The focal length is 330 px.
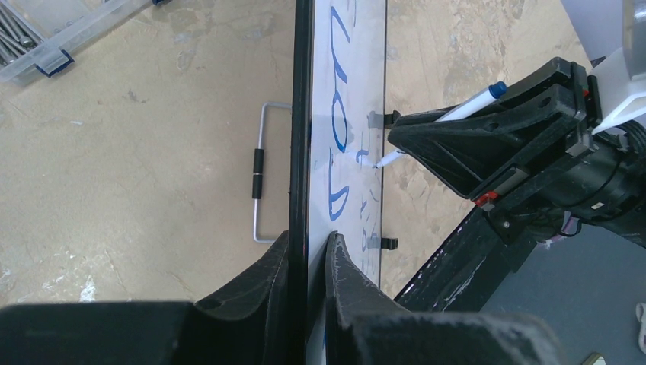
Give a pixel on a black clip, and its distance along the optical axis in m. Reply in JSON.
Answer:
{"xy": [385, 243], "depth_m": 0.399}

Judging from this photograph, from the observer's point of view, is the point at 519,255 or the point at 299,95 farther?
the point at 519,255

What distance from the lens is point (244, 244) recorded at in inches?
13.80

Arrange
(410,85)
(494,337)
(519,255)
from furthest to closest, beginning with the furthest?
(519,255)
(410,85)
(494,337)

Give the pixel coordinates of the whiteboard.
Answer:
(346, 68)

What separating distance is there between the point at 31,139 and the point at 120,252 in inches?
4.89

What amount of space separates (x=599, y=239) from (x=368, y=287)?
683 millimetres

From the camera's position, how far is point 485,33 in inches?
19.14

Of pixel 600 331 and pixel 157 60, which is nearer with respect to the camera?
pixel 157 60

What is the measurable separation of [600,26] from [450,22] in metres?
0.310

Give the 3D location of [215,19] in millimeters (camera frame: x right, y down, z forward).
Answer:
(-119, -175, 342)

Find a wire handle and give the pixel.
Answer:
(259, 175)

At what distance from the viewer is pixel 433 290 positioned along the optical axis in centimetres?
44.1

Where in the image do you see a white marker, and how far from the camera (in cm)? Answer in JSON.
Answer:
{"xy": [457, 112], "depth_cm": 24.0}

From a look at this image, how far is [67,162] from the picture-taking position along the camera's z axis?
294 millimetres

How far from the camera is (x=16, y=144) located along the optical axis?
0.921 feet

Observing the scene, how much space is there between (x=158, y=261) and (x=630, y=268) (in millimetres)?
795

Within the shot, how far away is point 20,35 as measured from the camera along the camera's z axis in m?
0.280

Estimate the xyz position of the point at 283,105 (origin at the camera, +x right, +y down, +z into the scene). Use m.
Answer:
(-0.050, -0.089, 0.365)

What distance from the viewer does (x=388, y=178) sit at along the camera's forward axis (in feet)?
1.378

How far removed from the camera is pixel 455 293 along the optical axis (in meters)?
0.453
